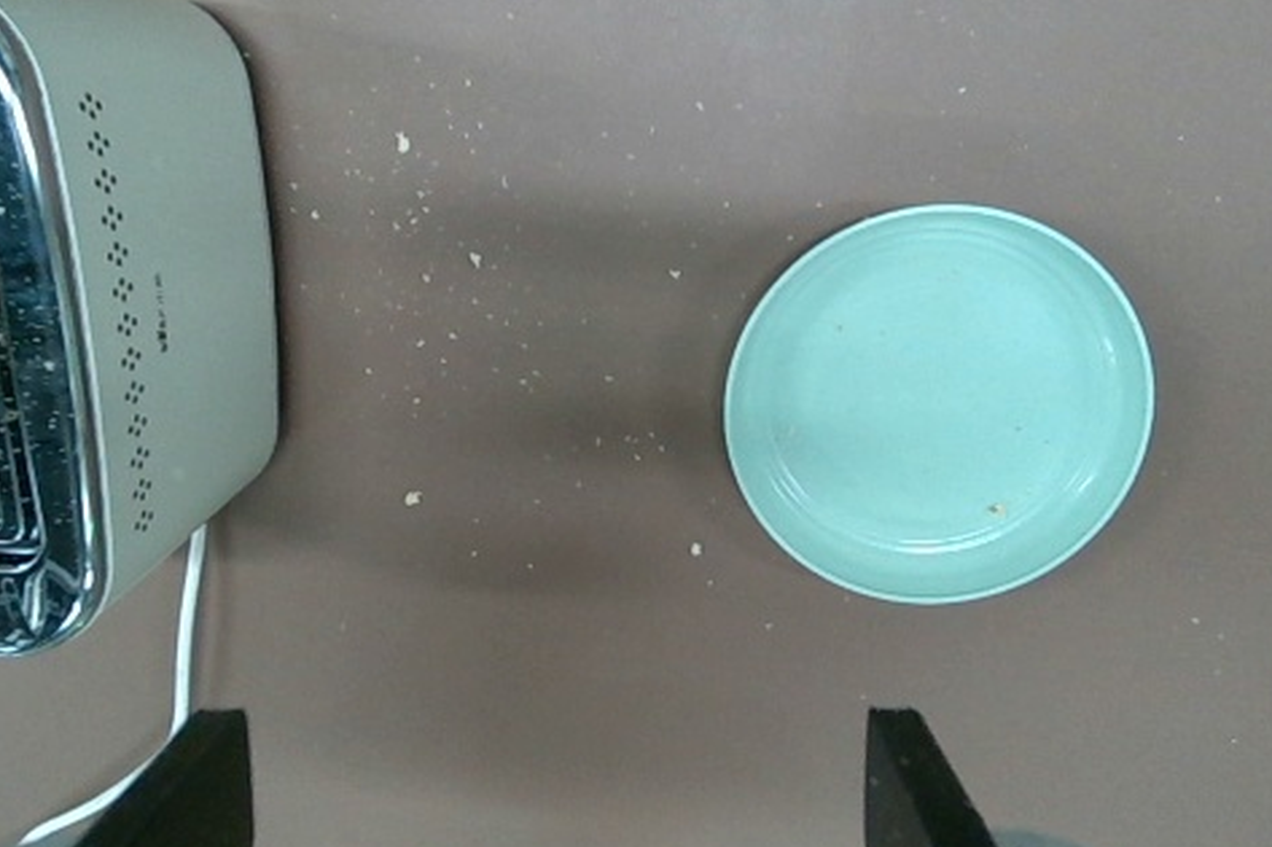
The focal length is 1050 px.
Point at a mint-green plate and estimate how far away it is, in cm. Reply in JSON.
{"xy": [945, 393], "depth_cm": 50.6}
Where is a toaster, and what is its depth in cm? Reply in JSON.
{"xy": [17, 151], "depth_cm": 33.2}
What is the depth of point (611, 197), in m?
0.500
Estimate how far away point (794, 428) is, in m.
0.515
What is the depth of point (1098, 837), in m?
0.570
